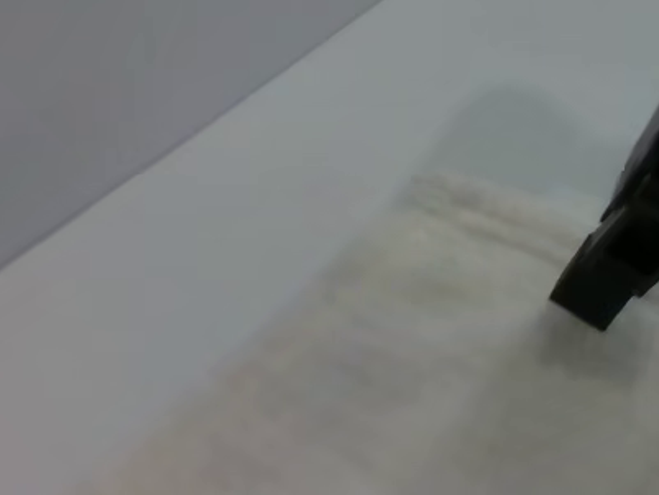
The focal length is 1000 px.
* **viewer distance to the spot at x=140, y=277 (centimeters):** 37.1
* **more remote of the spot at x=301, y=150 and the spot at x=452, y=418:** spot at x=301, y=150
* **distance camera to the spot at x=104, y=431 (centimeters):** 31.6
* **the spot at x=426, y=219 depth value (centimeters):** 36.3
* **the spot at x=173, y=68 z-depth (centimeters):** 41.0
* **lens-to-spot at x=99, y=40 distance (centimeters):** 37.9
